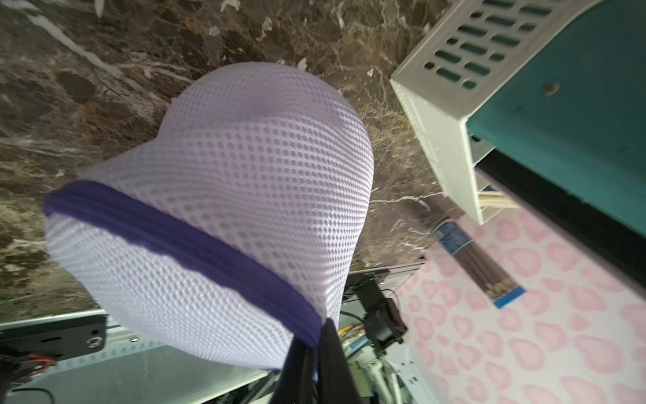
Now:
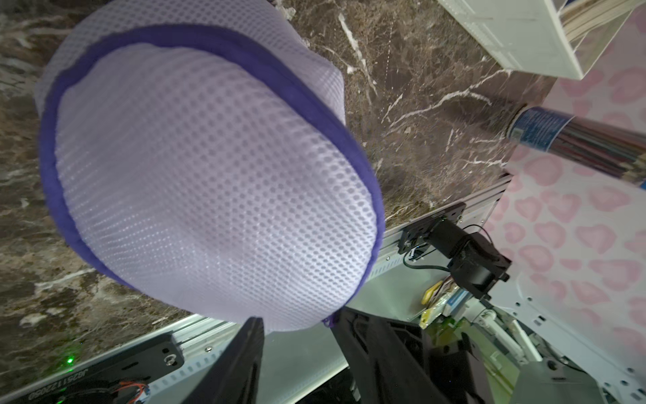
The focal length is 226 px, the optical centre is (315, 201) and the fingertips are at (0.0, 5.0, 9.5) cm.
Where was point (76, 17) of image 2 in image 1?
[194, 73]
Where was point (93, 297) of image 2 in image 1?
[58, 265]
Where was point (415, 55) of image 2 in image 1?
[395, 167]
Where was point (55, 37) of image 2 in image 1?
[172, 79]
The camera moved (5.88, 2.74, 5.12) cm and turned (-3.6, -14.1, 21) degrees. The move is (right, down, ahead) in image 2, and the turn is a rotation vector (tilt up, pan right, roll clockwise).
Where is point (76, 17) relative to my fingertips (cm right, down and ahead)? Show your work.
Same point in image 1: (194, 73)
Lens distortion: small
With the camera's turn undone = (194, 73) rotated by (3.6, 14.1, -21) degrees = (219, 108)
Shift in x = 219 - 76 = 143 px
Pixels from centre = 219 - 315 = -96 px
Depth = (focal length * move right - pixels from centre * move ahead) / shift = (226 * 5.88 - (-96) * 5.12) / 143 = (1328.88 - (-491.52)) / 143 = 1820.4 / 143 = 12.7 cm
Right of the camera: about -13.5 cm
Down from the camera: about -9.8 cm
From the fingertips = (right, down, depth) - fingertips = (-13.5, -9.8, 12.7) - (0.0, 5.0, 9.5) = (-13.5, -14.8, 3.2) cm
Is that point where the fingertips would close? no
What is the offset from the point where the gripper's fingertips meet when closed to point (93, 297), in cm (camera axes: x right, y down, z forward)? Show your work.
Same point in image 1: (58, 265)
Lens distortion: small
With the camera's turn undone = (58, 265) rotated by (3.6, 14.1, -21) degrees = (189, 301)
Shift in x = 189 - 93 = 96 px
Pixels from centre = 189 - 315 = -126 px
Depth = (focal length * move right - pixels from centre * move ahead) / shift = (226 * 5.88 - (-126) * 5.12) / 96 = (1328.88 - (-645.12)) / 96 = 1974 / 96 = 20.6 cm
Right of the camera: about -20.3 cm
Down from the camera: about 8.2 cm
From the fingertips = (right, down, depth) - fingertips = (-20.3, 8.2, 20.6) - (0.0, 5.0, 9.5) = (-20.3, 3.2, 11.1) cm
Is that point where the fingertips would close? no
